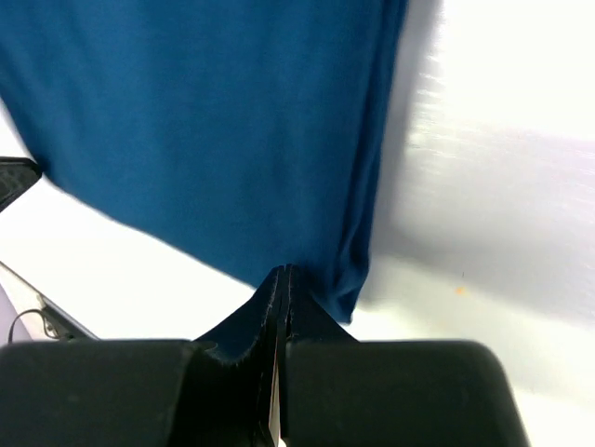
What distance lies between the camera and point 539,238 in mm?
120

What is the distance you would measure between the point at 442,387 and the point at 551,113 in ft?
0.341

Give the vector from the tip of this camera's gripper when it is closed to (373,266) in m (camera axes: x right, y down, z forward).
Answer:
(0.039, -0.001, 0.017)

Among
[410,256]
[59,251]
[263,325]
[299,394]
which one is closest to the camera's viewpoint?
[299,394]

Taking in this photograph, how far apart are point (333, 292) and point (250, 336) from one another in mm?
82

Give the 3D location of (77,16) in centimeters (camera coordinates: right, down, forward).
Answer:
(-10.4, -9.8, 17.0)

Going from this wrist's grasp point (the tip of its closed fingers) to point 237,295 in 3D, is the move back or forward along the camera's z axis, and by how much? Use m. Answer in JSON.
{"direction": "forward", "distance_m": 0.095}

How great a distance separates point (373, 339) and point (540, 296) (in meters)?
0.088

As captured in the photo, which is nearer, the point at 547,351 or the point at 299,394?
the point at 299,394

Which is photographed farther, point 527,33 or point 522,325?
point 522,325

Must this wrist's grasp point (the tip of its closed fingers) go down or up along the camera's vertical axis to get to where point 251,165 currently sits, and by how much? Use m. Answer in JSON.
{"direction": "up", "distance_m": 0.044}

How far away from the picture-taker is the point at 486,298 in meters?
0.141

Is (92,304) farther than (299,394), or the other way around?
(92,304)

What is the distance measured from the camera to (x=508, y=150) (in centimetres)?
11.4

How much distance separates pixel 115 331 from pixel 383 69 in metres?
0.445

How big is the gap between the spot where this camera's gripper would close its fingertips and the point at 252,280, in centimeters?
3.7

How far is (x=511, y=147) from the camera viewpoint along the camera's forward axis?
113mm

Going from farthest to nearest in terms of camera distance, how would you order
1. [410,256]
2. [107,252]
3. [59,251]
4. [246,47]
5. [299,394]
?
[59,251]
[107,252]
[410,256]
[246,47]
[299,394]

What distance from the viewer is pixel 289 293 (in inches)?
4.39

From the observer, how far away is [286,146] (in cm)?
13.9

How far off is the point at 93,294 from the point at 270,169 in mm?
374

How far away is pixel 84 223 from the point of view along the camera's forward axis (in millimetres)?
341

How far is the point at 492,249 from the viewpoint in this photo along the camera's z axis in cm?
13.1

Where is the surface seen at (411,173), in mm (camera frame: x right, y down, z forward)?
(41, -19, 135)

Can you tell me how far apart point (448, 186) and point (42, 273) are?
575mm

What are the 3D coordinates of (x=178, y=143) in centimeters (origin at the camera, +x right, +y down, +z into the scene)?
(-5.6, -3.8, 17.0)

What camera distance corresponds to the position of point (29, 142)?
250mm
